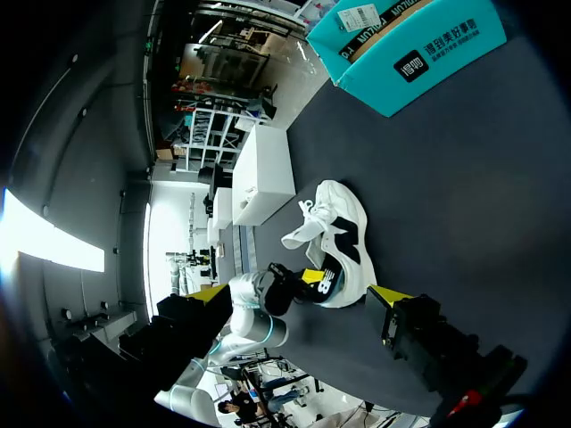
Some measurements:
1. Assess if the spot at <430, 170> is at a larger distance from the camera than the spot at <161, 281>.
No
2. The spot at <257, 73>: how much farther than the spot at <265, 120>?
Roughly 0.86 m.
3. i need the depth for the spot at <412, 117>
0.28 m.
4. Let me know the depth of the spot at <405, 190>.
It's about 0.31 m away.
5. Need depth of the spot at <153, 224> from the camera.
Depth: 3.76 m.
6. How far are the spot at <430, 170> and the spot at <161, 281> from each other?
Approximately 5.16 m.
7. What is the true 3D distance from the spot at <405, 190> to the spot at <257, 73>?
It's about 5.63 m.
